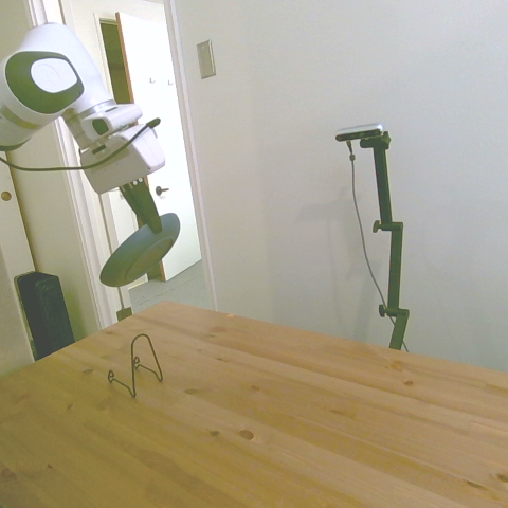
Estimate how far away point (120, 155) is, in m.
0.657
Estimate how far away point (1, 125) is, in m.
0.587
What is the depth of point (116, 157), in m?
0.666
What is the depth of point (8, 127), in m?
0.589
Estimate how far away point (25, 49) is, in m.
0.565
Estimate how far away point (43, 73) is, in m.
0.552
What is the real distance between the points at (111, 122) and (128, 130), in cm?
2.6
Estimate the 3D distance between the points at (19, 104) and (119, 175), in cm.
18.2
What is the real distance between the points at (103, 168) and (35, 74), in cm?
19.1
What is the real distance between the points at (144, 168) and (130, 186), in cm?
7.6
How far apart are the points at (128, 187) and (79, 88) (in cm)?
17.1
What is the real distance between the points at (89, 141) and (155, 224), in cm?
17.3
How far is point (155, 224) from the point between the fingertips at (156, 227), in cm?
1.2
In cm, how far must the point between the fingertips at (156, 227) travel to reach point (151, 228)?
1.3
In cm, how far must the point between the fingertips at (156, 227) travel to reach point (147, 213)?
3.5
